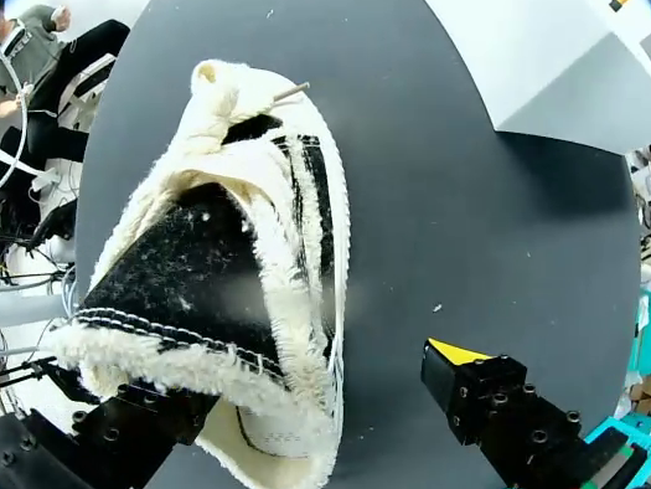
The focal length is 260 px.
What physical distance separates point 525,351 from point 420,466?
12.6cm

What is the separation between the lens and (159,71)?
174 mm

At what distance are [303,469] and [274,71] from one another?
0.287m

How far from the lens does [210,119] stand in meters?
0.083

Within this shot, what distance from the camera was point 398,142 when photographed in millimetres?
163

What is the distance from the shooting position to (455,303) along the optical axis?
0.155 meters

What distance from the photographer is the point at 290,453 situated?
137 mm

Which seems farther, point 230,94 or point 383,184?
point 383,184

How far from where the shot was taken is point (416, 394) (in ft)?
0.496

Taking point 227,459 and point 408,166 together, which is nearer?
point 227,459

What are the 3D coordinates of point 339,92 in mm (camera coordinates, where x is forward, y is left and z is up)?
(166, -9, 110)

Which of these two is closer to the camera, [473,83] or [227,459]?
[227,459]

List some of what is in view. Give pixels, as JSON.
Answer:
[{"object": "shoe", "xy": [241, 269]}]

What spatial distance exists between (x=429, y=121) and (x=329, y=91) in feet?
0.247

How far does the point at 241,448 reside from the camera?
123 mm

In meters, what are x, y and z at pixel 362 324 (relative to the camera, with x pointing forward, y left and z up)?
(0.155, -0.023, -0.049)

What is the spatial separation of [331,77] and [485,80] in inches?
4.97

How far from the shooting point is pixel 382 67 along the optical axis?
6.61 inches
